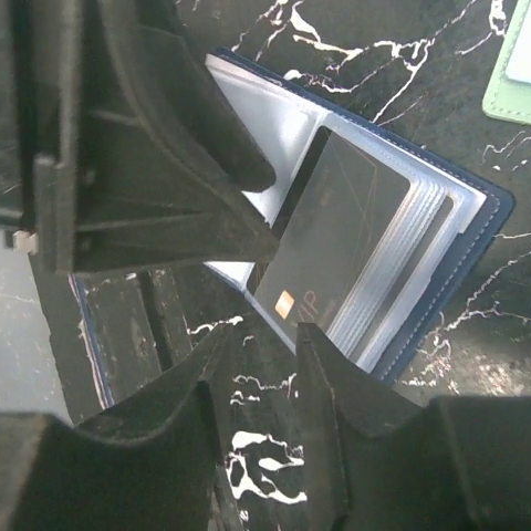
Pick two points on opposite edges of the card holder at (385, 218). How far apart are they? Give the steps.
True size ≈ 9.8 cm
Edges: (266, 318), (366, 120)
Apparent size = √((366 - 266)² + (318 - 120)²) = 222 px
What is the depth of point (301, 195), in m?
0.206
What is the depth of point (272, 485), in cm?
26.1
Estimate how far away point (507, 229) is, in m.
0.178
